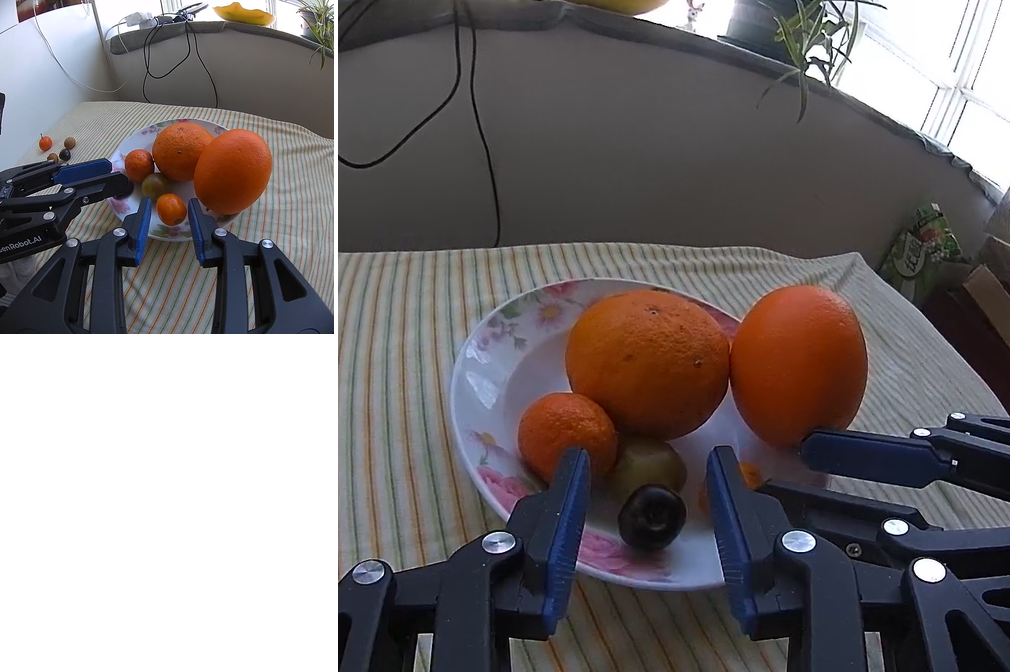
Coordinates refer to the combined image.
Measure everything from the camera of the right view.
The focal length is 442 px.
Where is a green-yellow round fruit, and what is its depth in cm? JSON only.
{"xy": [648, 465], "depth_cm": 16.6}
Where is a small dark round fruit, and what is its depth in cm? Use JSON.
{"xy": [652, 515], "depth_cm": 13.9}
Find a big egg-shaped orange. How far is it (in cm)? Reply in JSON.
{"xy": [798, 365], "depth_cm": 16.8}
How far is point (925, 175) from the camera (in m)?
0.683
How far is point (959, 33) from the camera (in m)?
1.186
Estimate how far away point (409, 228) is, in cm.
43.9
